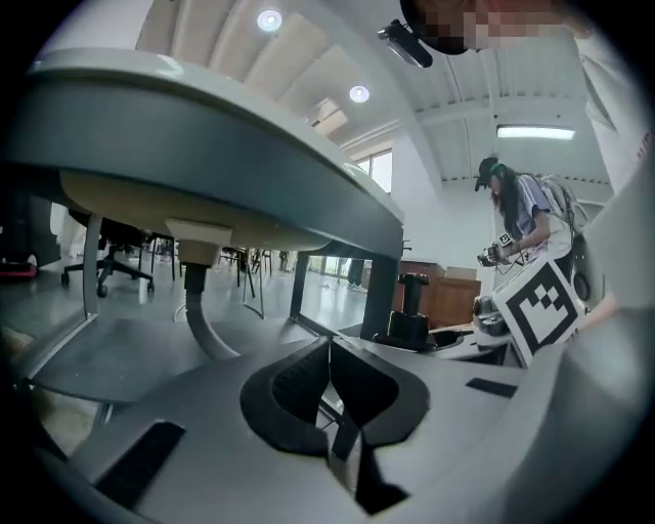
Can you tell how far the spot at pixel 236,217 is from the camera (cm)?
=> 15.9 cm
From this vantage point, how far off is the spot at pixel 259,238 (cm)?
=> 22.1 cm
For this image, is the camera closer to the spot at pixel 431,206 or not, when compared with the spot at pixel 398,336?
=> Nope
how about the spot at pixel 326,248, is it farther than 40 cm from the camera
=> Yep
